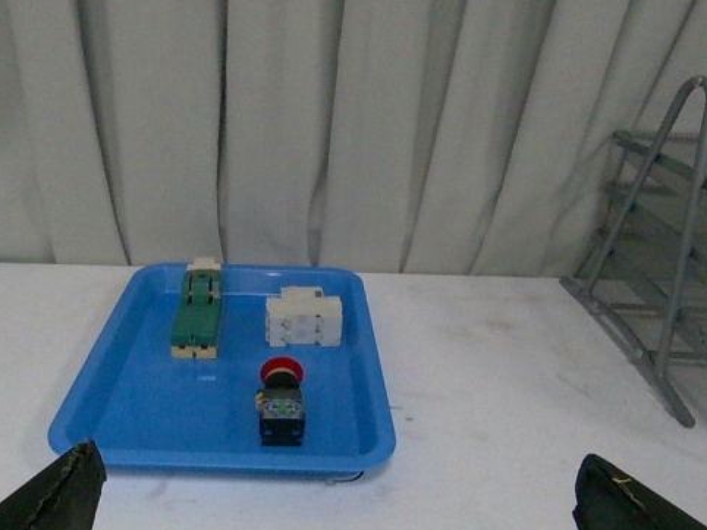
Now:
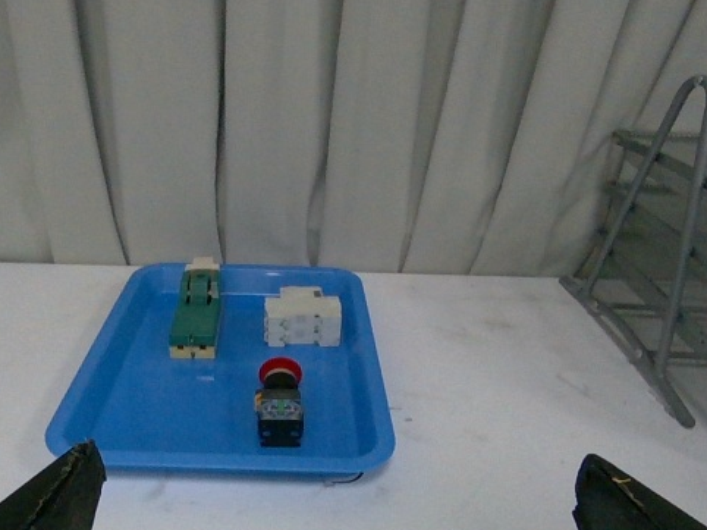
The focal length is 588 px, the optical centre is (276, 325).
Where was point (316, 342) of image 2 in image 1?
[317, 342]
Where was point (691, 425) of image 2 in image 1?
[691, 424]
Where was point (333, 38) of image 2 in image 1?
[334, 39]
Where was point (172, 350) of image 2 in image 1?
[173, 349]
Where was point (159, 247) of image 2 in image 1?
[160, 247]
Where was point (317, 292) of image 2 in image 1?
[318, 293]
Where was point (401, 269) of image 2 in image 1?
[402, 269]
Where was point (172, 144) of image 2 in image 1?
[173, 144]
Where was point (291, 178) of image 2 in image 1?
[292, 178]
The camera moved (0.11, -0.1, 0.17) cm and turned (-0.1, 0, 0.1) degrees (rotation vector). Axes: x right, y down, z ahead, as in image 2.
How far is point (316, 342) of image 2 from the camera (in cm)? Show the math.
In image 1: (317, 342)
Lens distortion: small
Corrected for the turn = (317, 342) rotated by (0.1, 0, -0.1) degrees = (317, 341)
Parallax in x = 317 − 316 = 1 px, too small to triangulate
Depth ≈ 59.6 cm
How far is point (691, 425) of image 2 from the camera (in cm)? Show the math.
In image 1: (691, 424)
Lens distortion: small
Corrected for the turn = (691, 424) rotated by (0.1, 0, -0.1) degrees = (691, 422)
Parallax in y = 422 − 425 = -3 px, too small to triangulate
Depth ≈ 50.0 cm
